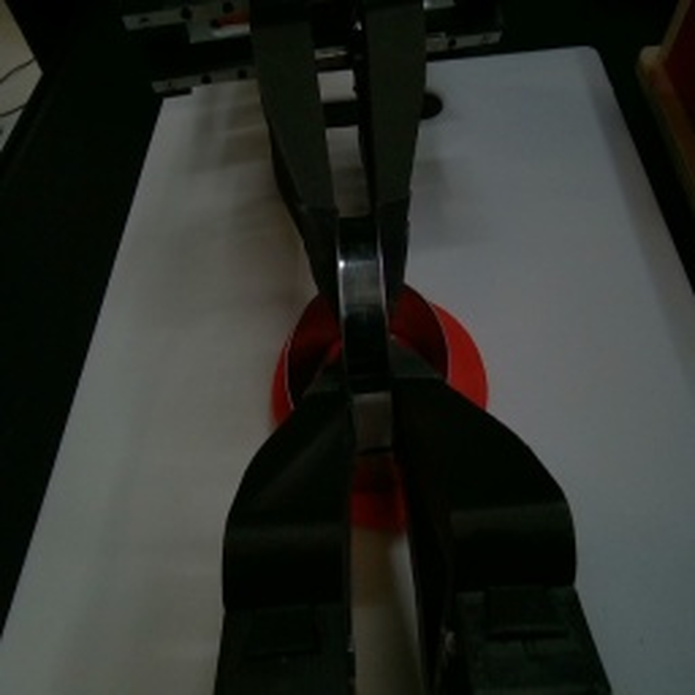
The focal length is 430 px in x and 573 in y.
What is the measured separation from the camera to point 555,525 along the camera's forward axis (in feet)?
0.23

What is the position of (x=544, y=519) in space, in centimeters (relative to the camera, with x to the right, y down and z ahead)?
(3.4, 2.2, 7.2)

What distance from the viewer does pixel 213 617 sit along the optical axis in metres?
0.15

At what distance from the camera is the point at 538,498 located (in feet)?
0.24

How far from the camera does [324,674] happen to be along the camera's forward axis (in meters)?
0.06

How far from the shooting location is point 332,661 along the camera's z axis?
0.07 m

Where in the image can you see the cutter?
[367, 272]

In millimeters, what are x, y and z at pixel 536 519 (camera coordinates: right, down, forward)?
(32, 22, 72)

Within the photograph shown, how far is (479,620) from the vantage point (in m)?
0.07

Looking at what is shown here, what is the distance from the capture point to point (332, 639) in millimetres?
68

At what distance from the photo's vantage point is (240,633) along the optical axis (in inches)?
2.68
